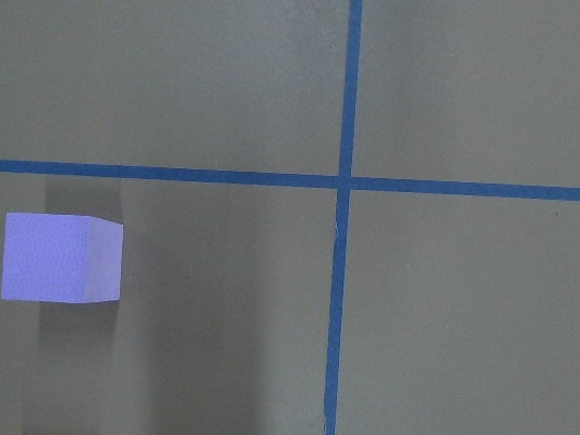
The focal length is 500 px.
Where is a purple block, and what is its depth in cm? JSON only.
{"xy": [62, 258], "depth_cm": 34.3}
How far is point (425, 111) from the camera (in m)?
0.392
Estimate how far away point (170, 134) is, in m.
0.403
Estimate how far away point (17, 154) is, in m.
0.409
